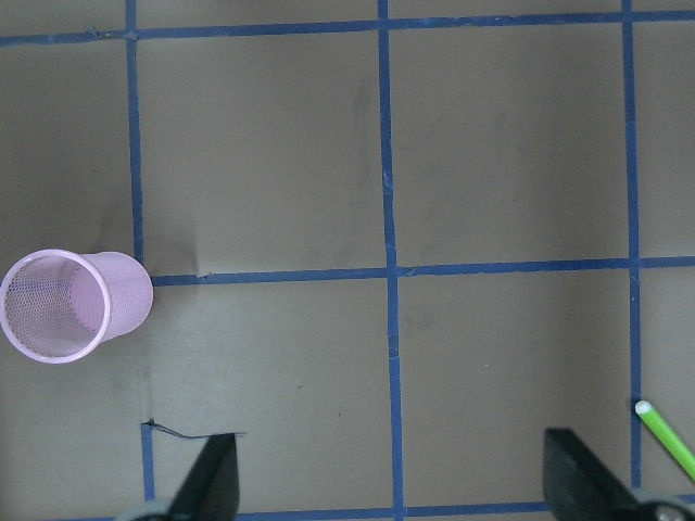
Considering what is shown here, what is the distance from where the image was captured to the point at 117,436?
49.8 centimetres

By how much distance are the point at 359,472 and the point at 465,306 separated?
195 mm

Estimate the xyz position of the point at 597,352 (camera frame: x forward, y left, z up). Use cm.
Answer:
(49.8, -24.5, -9.0)

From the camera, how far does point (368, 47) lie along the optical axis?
488 mm

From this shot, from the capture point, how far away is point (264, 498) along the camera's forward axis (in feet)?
1.64

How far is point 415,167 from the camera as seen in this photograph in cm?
49.2

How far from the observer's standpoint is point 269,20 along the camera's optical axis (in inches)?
19.13

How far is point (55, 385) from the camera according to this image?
49.6 cm

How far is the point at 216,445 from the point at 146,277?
1.251ft

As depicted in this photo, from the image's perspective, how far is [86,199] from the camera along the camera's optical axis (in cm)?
49.0

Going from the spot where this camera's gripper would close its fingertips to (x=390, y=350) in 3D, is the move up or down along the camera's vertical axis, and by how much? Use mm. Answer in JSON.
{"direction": "down", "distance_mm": 30}

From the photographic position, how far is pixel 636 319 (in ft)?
1.63

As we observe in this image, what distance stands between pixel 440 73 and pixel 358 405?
33.4 cm

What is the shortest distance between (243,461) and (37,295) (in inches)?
9.63

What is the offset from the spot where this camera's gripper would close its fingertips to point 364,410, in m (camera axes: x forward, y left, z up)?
(0.338, -0.003, -0.091)

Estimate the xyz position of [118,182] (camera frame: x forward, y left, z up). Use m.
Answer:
(0.490, 0.224, 0.075)

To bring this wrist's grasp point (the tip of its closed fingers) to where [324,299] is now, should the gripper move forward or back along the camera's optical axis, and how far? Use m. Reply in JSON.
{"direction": "forward", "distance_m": 0.335}

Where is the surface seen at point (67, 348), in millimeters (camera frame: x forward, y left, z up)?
(421, 235, -74)

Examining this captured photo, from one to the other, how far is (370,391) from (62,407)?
305 mm

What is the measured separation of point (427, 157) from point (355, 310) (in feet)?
0.54

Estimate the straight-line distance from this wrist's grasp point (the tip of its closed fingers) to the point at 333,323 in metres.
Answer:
0.34

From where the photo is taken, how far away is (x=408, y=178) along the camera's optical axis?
492mm
